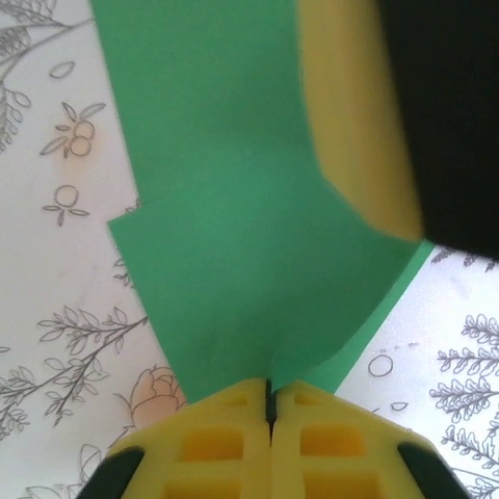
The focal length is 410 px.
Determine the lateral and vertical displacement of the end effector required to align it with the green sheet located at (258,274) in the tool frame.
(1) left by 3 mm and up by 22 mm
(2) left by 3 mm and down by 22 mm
1
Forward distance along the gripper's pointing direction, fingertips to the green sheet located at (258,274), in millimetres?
20 mm
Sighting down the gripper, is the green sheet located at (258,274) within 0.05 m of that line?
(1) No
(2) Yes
2
